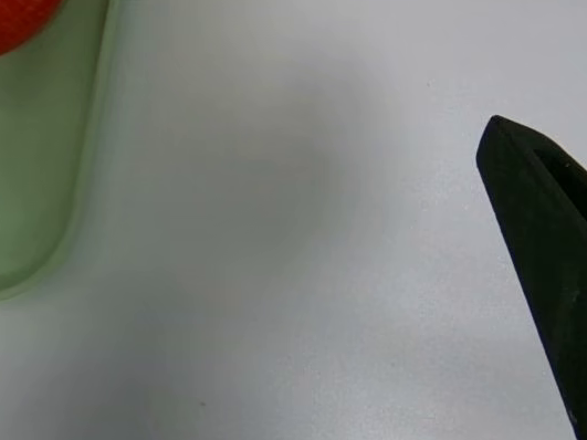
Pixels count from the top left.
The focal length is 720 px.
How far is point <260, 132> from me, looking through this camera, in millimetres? Approximately 236 millimetres.
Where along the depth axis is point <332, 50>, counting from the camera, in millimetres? About 238 millimetres from the camera.
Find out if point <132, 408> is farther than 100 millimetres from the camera yes
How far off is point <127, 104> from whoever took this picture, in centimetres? About 23 centimetres from the camera.
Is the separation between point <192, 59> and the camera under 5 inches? no
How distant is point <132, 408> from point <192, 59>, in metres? roughly 0.12 metres
